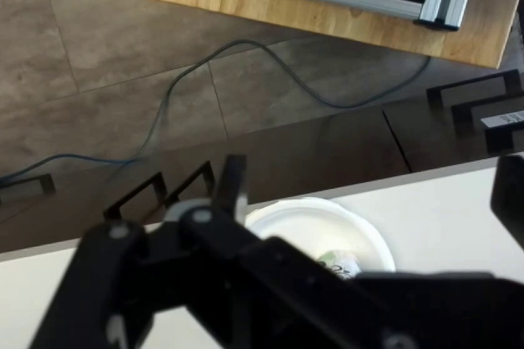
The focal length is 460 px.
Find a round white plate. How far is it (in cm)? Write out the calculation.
Location: (312, 226)
Edges: (269, 205), (395, 267)
Span in the image = sqrt((395 - 269)^2 + (267 - 205)^2) = 140 px
True span ≈ 17.1 cm
Distance from the camera = focal length * true span / span in the image = 460 * 17.1 / 140 = 56.2 cm
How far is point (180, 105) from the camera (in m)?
1.488
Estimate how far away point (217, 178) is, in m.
0.917
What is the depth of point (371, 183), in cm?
59.1
